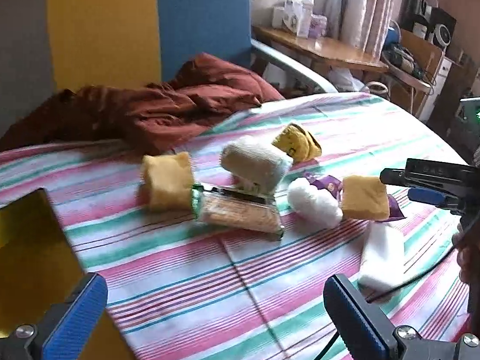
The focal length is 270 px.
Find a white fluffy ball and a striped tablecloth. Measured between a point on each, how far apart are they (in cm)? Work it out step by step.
White fluffy ball: pixel (313, 200), depth ≈ 30.2 cm
Striped tablecloth: pixel (216, 306), depth ≈ 23.4 cm
Gap in the image plane ≈ 15.2 cm
Depth gap = 30.2 − 23.4 = 6.8 cm
Total distance = √(gap in the image plane² + depth gap²) = √(15.2² + 6.8²) = 16.7 cm
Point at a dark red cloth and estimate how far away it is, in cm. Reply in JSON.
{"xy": [151, 107], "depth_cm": 37.9}
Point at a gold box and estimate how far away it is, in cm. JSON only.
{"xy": [0, 254], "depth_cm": 24.2}
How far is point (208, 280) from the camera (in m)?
0.253
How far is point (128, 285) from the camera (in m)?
0.243
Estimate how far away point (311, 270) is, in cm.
26.9
